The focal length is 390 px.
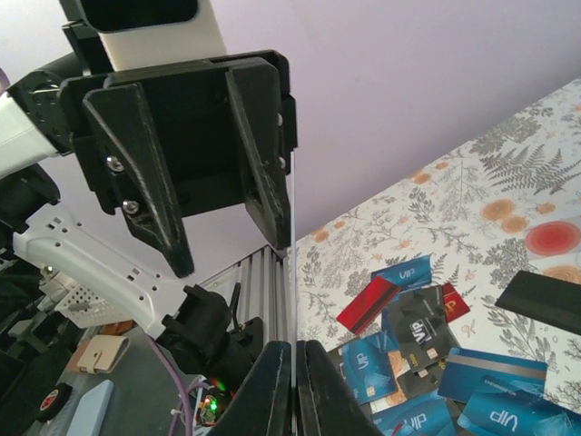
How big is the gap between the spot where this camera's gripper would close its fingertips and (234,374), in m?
0.440

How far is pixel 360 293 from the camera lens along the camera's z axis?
1.779 feet

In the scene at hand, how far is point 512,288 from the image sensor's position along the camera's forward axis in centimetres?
41.3

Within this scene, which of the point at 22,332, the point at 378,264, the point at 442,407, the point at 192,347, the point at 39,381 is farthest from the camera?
the point at 22,332

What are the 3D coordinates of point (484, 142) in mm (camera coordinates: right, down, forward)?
(325, -127, 650)

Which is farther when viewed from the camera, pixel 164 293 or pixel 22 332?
pixel 22 332

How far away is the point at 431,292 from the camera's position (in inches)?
18.37

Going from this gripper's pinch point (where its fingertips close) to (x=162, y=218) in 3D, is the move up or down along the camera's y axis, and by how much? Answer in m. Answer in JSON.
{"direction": "up", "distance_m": 0.035}

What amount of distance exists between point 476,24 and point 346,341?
539mm

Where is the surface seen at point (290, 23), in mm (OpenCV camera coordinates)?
(0, -306, 613)

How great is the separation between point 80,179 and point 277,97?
0.654 meters

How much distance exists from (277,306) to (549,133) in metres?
0.489

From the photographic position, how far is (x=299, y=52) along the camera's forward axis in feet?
2.082

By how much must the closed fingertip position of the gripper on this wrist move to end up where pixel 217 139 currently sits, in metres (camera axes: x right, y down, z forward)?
(-0.036, -0.071, 0.086)

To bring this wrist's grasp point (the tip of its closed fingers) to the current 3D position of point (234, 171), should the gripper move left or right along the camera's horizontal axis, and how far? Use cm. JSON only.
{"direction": "left", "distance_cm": 2.9}

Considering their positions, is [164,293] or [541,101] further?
[541,101]

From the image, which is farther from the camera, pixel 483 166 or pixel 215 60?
pixel 483 166

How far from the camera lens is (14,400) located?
1805mm

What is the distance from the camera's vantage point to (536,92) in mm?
682

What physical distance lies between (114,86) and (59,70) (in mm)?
136

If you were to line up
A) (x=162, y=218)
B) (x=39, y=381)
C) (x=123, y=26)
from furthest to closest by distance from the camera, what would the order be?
(x=39, y=381)
(x=123, y=26)
(x=162, y=218)

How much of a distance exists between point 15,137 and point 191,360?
292mm

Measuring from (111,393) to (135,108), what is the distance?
0.717 metres

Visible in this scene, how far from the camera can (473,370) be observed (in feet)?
1.203

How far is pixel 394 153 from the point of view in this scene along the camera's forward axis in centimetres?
72.2

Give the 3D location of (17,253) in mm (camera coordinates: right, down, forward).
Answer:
(-307, 40, 435)

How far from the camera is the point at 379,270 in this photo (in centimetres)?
56.0
